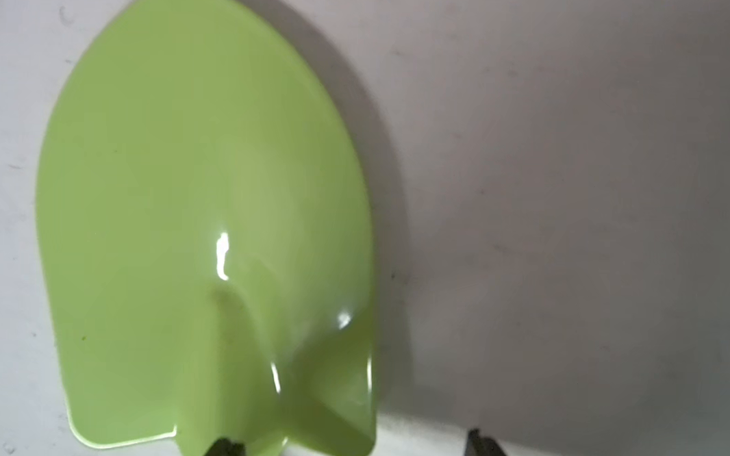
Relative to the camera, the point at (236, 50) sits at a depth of 8.6 cm.
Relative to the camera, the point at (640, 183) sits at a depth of 9.2 cm.
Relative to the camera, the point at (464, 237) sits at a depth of 9.8 cm.
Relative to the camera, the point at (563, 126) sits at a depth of 9.0 cm.
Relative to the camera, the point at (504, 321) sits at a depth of 10.2 cm.
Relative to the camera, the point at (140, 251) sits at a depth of 10.1 cm.
